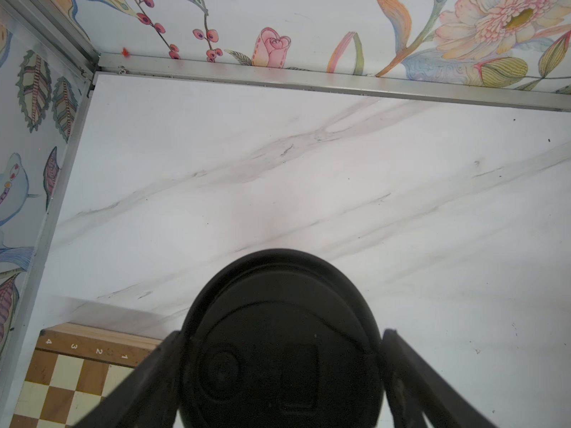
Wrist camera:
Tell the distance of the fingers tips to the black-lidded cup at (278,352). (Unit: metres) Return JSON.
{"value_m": 0.007}
